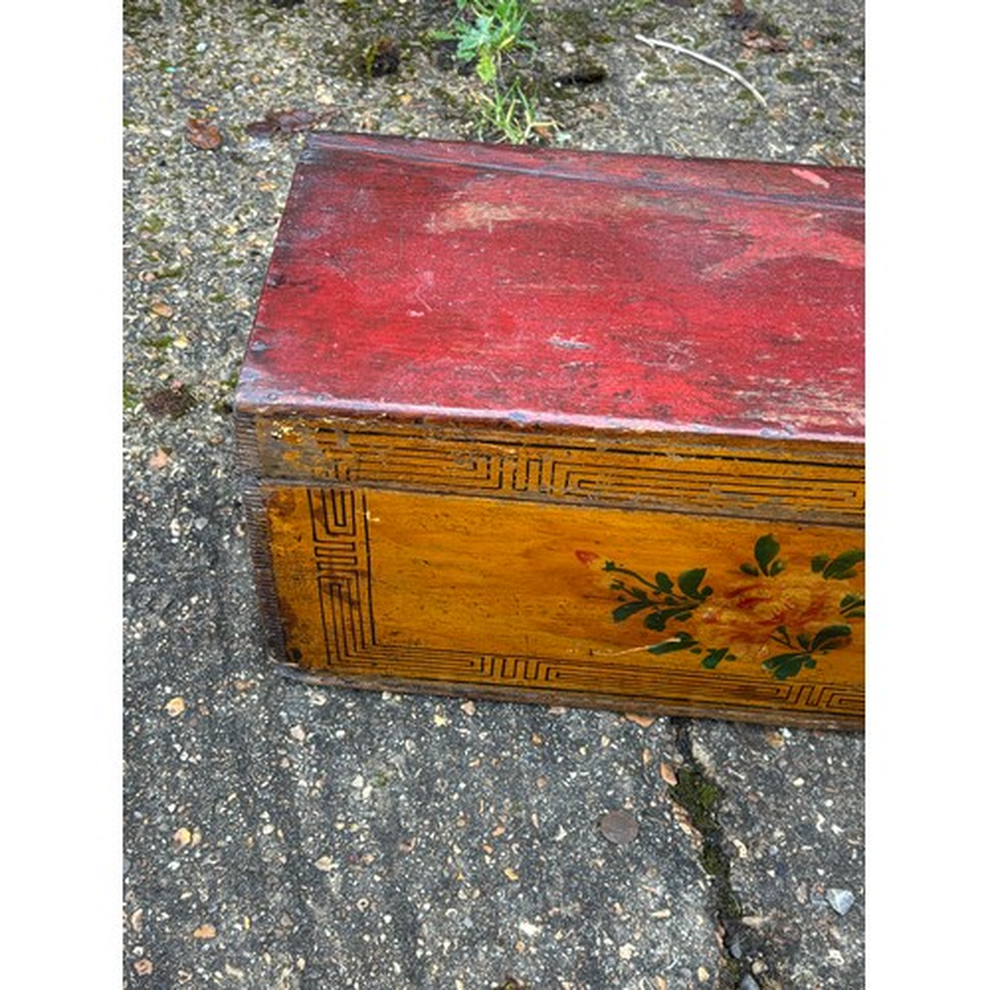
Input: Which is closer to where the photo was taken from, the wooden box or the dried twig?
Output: the wooden box
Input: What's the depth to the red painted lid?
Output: ~1.21 m
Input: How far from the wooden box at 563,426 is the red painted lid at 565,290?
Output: ~0.13 m
